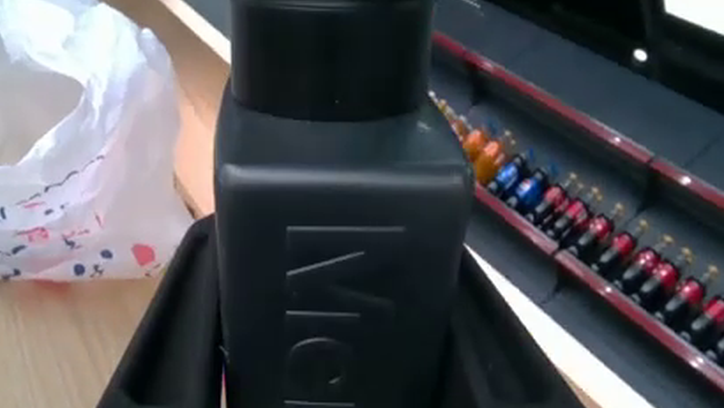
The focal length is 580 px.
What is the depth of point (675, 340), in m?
1.625
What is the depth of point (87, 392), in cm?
27.6
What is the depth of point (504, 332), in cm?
9.3
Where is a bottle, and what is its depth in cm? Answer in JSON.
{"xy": [689, 295], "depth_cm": 168.7}
